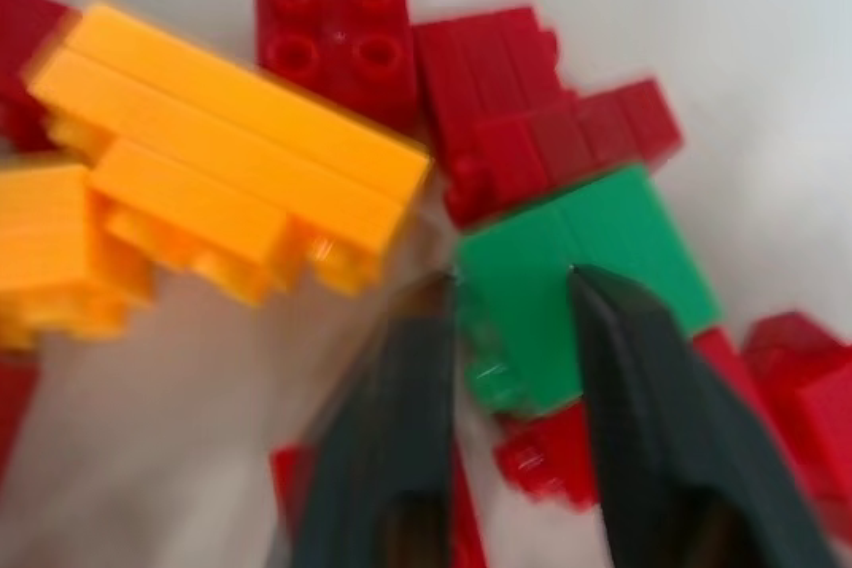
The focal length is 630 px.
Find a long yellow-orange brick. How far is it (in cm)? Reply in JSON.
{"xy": [360, 151], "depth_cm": 9.7}
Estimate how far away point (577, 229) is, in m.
0.11
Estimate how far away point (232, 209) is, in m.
0.09
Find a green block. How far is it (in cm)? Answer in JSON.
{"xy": [611, 223], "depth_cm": 10.8}
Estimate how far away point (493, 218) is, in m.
0.12
